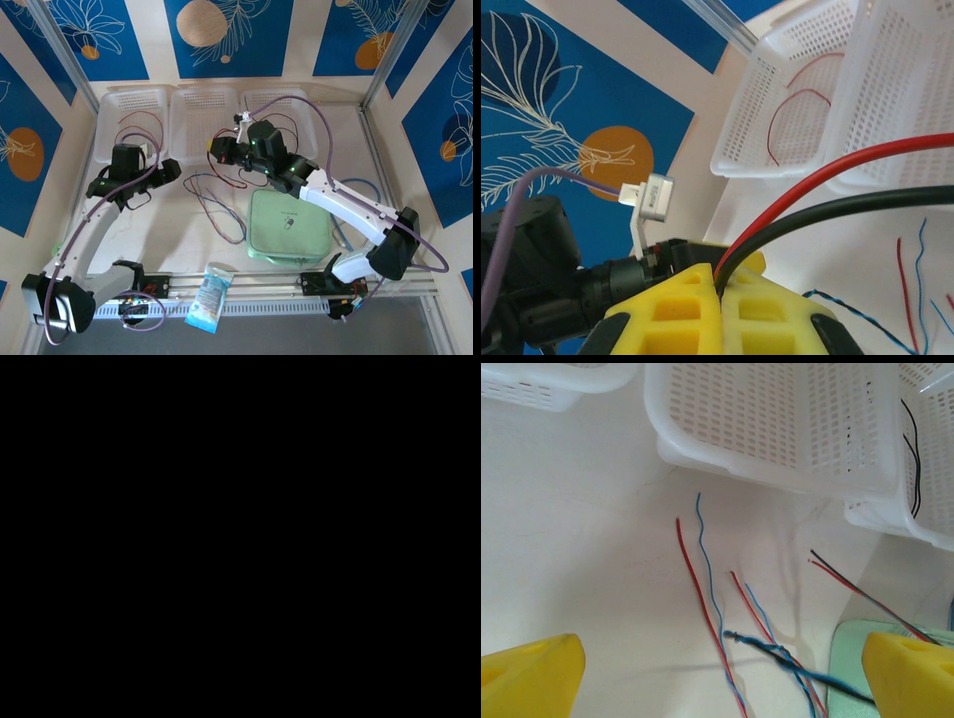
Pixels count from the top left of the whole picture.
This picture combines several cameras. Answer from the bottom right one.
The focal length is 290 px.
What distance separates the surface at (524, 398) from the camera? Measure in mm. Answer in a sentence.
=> It's roughly 216 mm from the lens.
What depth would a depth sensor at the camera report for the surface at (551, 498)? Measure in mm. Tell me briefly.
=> Somewhere near 237 mm.
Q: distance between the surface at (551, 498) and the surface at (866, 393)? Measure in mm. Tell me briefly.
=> Just about 343 mm.
